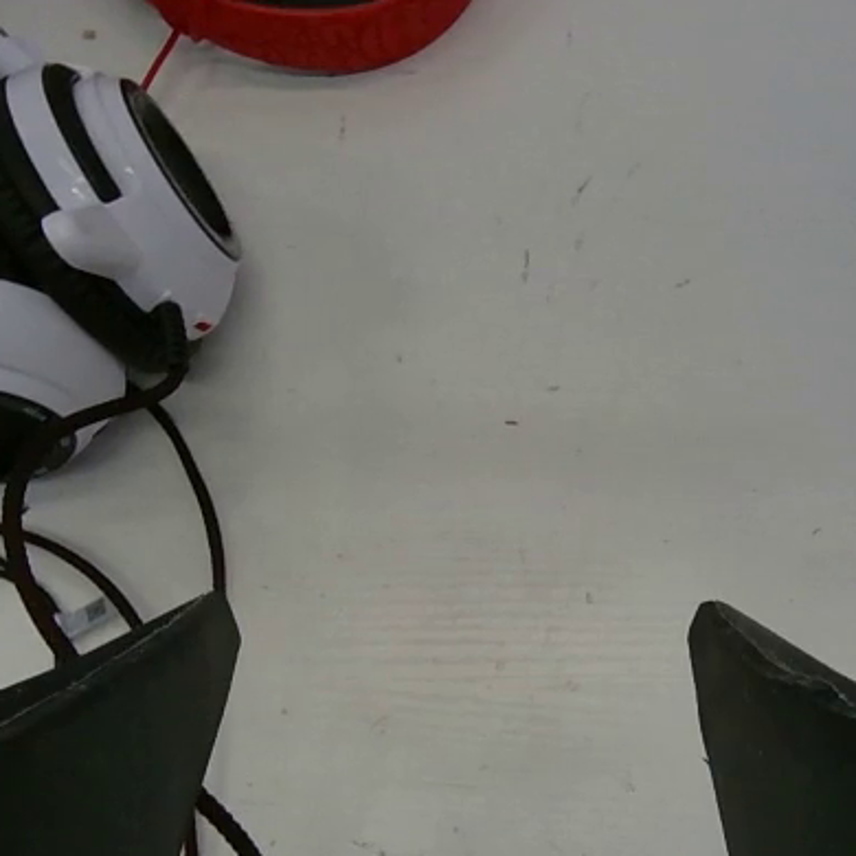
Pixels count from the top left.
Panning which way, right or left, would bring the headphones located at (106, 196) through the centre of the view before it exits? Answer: Left.
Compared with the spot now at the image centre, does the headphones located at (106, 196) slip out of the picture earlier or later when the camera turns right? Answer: Earlier.
